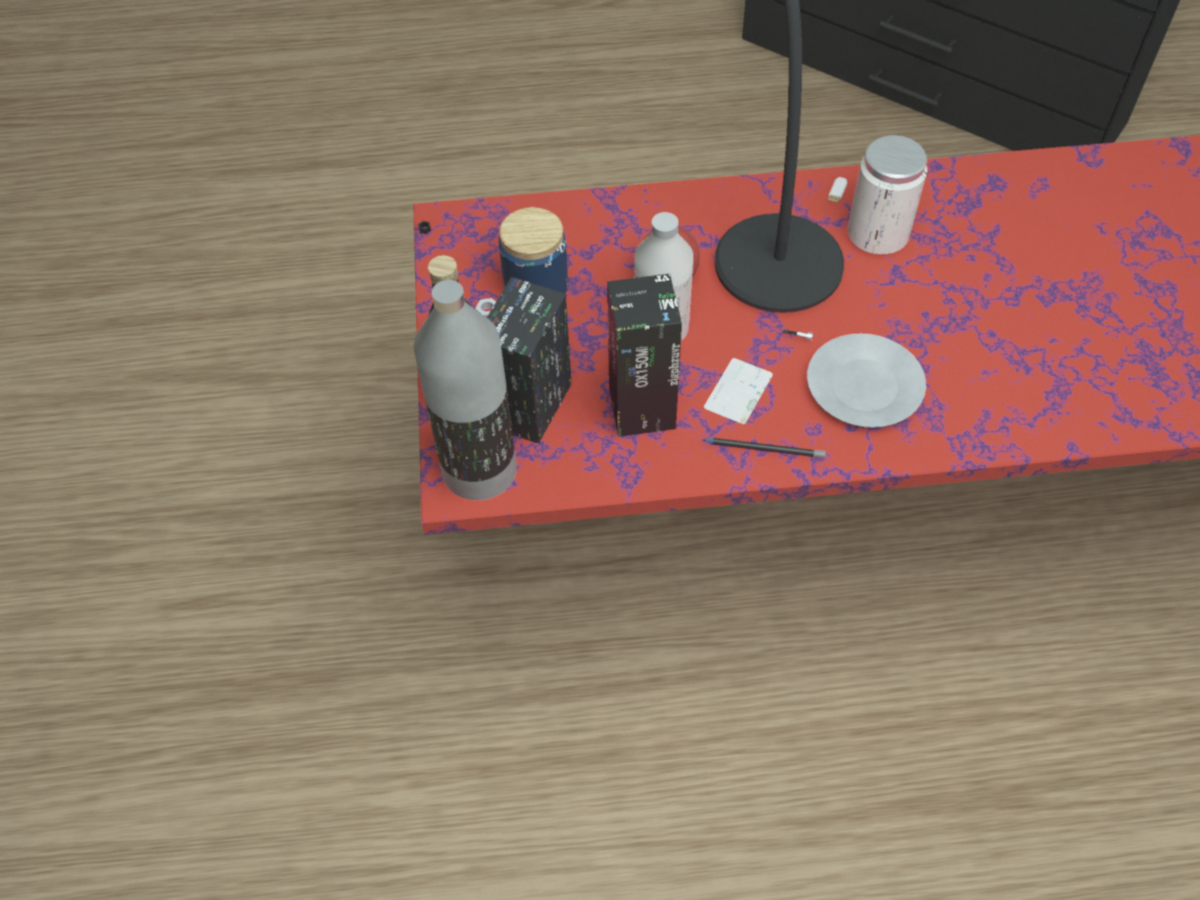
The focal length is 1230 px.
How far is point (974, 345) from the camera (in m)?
1.53
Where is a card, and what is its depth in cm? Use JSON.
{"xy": [738, 391], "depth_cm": 150.1}
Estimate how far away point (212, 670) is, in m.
1.99
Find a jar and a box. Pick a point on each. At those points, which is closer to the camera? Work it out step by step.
Jar: at (534, 249), depth ≈ 149.4 cm
Box: at (643, 353), depth ≈ 134.2 cm
Comparison: 134.2 < 149.4
Answer: box
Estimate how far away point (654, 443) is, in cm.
146.1
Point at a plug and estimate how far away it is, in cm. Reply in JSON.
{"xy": [837, 190], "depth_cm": 168.0}
